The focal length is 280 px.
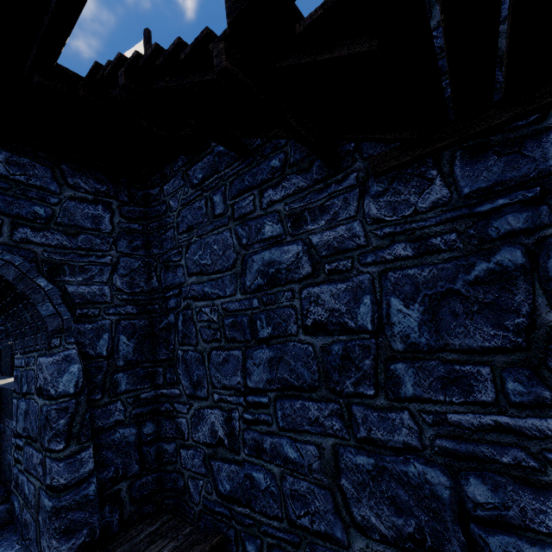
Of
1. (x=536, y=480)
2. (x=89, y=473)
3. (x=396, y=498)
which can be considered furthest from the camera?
(x=89, y=473)

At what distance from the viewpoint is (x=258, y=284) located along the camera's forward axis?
3.73m

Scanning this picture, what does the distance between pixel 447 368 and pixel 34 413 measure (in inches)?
216

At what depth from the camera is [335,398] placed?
2.98 meters

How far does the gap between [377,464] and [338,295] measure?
1.69 meters

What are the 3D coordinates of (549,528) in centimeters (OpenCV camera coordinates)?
(195, 180, 196)

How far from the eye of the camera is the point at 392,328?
105 inches

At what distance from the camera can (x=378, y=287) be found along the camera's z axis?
2771 mm

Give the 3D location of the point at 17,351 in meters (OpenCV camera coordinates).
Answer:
(-4.61, 1.35, 4.93)

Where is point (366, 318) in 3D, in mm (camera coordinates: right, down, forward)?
(931, 437, 2824)

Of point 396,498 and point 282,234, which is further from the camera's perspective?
point 282,234

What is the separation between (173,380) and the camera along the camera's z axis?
4781 millimetres

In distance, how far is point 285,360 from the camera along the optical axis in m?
3.41

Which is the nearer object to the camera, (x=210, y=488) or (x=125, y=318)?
(x=210, y=488)

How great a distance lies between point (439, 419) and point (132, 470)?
15.3 feet

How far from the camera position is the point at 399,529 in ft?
8.34

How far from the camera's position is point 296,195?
3.43 m

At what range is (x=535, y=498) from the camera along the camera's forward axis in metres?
2.02

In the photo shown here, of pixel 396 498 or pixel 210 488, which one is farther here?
pixel 210 488

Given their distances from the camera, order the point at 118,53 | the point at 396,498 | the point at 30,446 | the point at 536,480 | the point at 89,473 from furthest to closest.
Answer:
the point at 30,446 > the point at 89,473 > the point at 118,53 > the point at 396,498 > the point at 536,480

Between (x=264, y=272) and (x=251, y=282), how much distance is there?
0.26 metres

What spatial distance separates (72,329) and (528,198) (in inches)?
219

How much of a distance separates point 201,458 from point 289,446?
1781 mm
